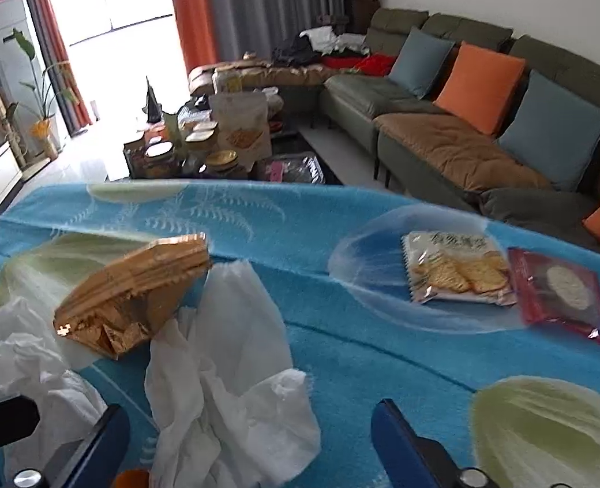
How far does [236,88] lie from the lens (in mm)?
1589

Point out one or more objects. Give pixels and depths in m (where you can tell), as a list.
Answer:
- cracker packet (455, 274): 0.181 m
- red packet (560, 291)

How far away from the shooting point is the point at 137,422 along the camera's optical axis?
0.12m

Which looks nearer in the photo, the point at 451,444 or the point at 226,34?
the point at 451,444

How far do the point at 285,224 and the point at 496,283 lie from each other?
13.1 centimetres

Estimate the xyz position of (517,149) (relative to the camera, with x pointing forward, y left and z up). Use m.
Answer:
(1.176, -0.855, 0.409)

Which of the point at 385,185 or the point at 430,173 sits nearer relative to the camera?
the point at 430,173

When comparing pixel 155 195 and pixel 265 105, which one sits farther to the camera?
pixel 265 105

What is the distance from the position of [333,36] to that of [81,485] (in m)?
3.02

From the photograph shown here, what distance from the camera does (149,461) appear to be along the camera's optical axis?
10.8 centimetres

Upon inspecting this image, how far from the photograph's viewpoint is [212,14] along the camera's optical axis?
2823 millimetres

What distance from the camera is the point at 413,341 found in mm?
155

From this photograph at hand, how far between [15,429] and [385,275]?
0.605 feet

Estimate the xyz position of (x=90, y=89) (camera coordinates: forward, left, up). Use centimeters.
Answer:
(305.0, 208.9, 177.7)

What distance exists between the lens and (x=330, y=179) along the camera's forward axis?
901mm

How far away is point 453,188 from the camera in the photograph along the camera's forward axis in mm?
1060

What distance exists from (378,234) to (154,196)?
6.66 inches

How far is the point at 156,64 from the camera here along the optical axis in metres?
3.16
